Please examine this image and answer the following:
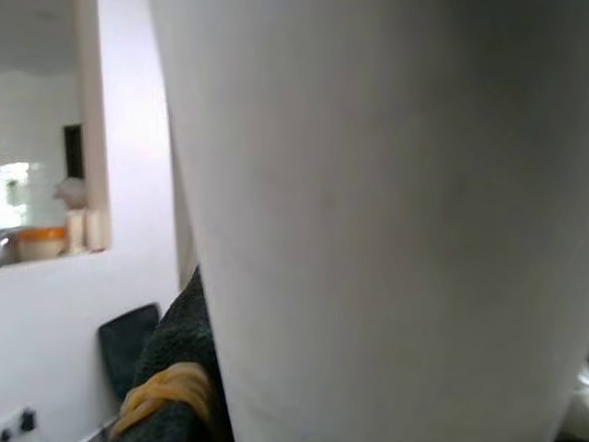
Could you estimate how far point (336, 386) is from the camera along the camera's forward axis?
0.064 m

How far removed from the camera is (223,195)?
61 mm

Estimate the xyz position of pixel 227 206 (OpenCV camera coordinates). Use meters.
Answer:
(-0.009, -0.002, 0.061)

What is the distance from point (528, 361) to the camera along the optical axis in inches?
2.50

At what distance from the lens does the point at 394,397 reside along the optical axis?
0.064 metres

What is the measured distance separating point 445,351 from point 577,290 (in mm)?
20

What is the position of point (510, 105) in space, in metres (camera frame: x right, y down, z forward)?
(0.025, -0.014, 0.051)

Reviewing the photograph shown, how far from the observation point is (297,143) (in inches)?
2.13

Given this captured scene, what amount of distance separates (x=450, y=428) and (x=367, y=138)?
4.6 centimetres

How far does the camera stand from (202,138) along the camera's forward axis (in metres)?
0.060

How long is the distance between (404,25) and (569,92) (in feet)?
0.070

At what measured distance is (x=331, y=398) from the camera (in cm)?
6.5

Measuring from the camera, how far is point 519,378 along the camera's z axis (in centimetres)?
6.4

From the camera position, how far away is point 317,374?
0.064 m

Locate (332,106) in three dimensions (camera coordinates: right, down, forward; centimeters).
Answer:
(0.5, -1.4, 5.2)

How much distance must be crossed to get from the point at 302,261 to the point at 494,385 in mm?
34
